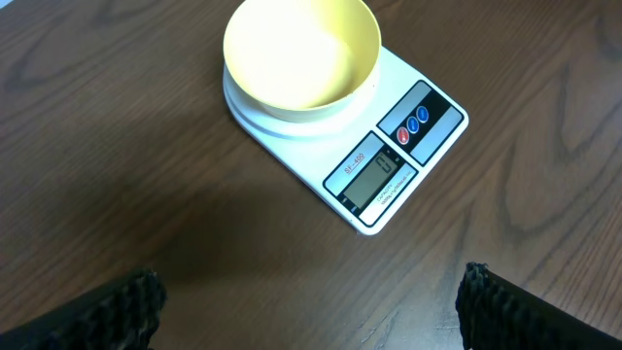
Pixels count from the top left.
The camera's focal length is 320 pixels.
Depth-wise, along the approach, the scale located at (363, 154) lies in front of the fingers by 7.2 inches.
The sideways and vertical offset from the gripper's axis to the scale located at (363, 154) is 1.7 inches right and 1.3 inches down.
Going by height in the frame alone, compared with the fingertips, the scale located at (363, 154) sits higher.
